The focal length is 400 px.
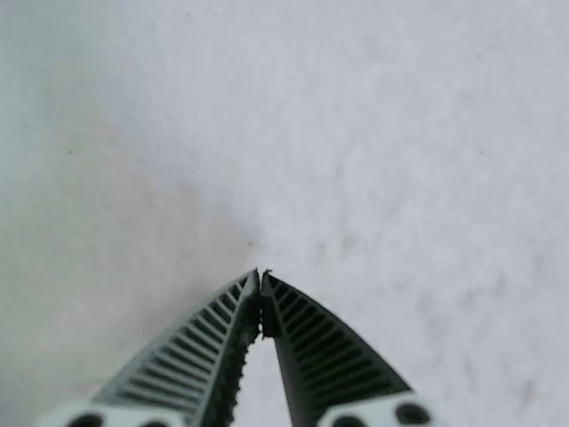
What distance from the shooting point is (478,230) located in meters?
0.140

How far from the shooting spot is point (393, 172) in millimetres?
140

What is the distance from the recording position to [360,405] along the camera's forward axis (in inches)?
2.91

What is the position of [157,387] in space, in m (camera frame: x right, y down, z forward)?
(-0.026, 0.035, 0.082)

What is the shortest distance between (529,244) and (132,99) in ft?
0.483

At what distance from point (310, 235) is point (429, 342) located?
5.5cm

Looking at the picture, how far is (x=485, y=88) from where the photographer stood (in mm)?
140

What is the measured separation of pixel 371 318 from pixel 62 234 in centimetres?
11.2

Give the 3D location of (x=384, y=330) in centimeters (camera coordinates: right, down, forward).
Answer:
(3.5, 4.0, 14.0)

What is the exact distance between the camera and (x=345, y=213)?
140 mm

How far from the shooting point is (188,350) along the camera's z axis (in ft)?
0.304

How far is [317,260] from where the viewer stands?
5.52 inches

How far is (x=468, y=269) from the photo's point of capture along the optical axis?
14.0 centimetres

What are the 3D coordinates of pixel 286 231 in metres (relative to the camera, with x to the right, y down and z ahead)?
(0.001, 0.006, 0.140)

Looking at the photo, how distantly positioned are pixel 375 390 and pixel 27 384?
12.7 cm

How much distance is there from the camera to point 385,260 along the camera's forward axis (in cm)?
14.0

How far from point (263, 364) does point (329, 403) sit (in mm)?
64

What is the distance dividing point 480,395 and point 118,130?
156 mm
